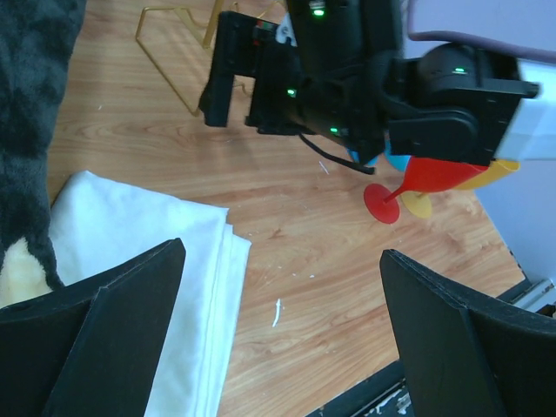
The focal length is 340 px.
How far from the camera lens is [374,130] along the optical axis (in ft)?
0.81

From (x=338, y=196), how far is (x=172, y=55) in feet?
1.07

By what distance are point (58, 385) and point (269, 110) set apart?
11.35 inches

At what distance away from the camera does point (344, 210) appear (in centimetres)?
52.0

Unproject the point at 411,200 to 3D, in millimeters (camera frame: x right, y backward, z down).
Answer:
(239, -602, -14)

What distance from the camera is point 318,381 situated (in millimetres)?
378

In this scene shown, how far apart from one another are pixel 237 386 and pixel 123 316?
28.5cm

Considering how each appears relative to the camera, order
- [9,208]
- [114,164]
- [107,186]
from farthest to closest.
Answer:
[114,164], [107,186], [9,208]

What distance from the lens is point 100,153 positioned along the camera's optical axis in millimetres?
388

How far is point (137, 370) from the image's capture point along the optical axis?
0.11 meters

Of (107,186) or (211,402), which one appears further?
(107,186)

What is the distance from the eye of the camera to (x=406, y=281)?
11.7cm

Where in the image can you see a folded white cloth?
[179, 299]

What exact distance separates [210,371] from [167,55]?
1.423 feet

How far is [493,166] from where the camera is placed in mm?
463

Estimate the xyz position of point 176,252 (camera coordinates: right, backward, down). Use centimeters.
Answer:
(-4.2, -14.1, 1.8)

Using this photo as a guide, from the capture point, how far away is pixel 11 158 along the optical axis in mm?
211

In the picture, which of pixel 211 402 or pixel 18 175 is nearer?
pixel 18 175
